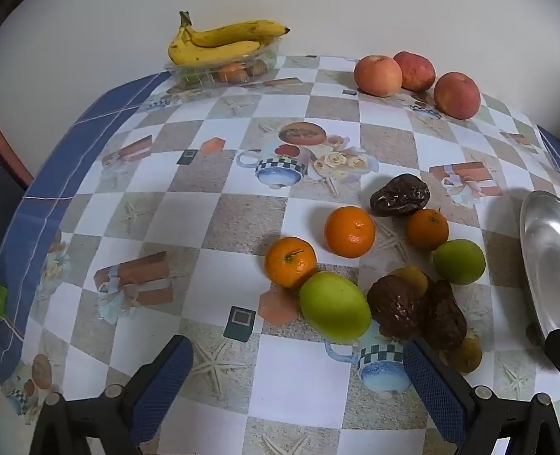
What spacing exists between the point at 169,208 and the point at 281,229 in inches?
4.73

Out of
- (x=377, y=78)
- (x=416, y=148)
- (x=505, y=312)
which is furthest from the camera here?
(x=377, y=78)

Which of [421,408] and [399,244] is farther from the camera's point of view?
[399,244]

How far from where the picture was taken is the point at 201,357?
0.164m

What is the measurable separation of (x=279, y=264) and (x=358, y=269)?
0.066m

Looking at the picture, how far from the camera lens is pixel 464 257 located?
151mm

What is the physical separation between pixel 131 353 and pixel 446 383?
220mm

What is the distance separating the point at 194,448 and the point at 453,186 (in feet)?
1.131

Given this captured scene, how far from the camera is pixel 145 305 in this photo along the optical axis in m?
0.189

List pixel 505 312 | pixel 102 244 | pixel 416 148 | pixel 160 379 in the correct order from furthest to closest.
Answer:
pixel 416 148
pixel 102 244
pixel 505 312
pixel 160 379

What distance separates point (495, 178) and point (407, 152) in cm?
12.5

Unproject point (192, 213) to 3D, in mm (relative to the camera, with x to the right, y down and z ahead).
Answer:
(-85, -15, 235)

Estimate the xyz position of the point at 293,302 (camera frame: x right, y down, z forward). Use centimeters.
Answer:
(1.0, 5.5, 18.1)

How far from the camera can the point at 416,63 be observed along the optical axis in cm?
30.2

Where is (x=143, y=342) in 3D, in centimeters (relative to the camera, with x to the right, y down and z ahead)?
(-11.5, 9.1, 17.2)

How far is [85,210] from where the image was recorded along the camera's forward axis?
0.263 meters

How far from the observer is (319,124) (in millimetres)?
285

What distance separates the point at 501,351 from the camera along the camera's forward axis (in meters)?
0.135

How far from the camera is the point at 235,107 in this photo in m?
0.324

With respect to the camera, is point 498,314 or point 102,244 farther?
point 102,244

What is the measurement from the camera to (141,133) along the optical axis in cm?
32.8

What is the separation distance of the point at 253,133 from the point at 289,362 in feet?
0.806

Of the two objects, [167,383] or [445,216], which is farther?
[445,216]
